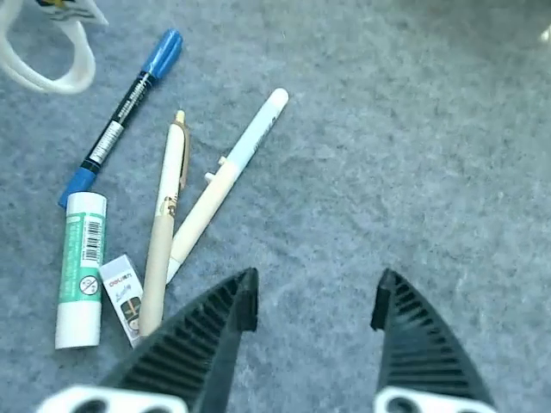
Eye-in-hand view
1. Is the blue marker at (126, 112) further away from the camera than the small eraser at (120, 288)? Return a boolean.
true
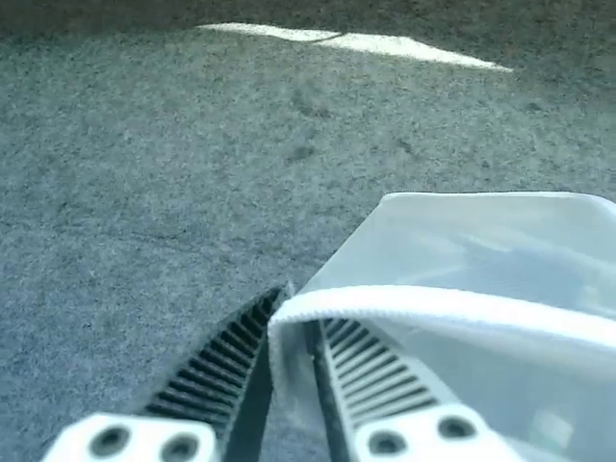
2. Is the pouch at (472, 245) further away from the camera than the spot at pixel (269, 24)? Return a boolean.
false
